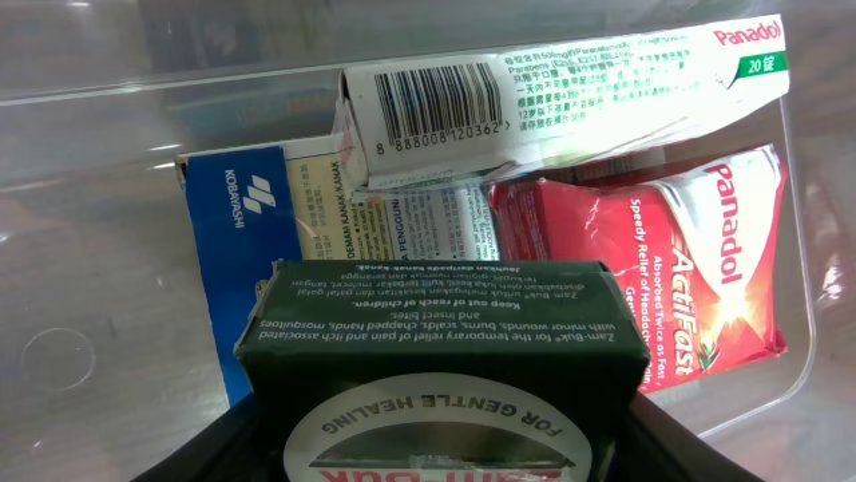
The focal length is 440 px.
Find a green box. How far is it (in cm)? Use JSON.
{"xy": [435, 334], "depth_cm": 6.6}
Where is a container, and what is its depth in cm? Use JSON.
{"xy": [109, 147], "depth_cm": 14.3}
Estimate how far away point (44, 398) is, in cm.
14.0
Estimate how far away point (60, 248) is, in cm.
14.0
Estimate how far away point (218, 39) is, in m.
0.15
